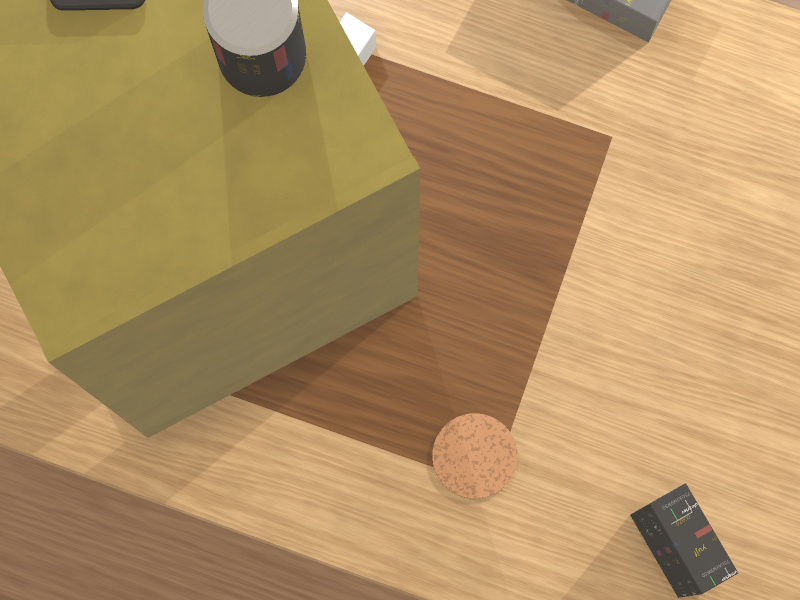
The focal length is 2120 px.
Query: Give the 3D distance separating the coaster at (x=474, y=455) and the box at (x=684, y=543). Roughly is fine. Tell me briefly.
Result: Around 0.3 m.
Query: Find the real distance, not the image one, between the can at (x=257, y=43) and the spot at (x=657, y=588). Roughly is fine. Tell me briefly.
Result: 0.9 m
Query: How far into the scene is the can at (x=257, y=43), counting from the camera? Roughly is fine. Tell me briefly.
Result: Close to 1.5 m.
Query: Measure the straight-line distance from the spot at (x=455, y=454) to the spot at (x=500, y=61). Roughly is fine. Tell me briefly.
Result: Straight line: 0.4 m.
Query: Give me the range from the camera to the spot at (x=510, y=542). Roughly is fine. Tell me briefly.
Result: The spot at (x=510, y=542) sits about 2.1 m away.
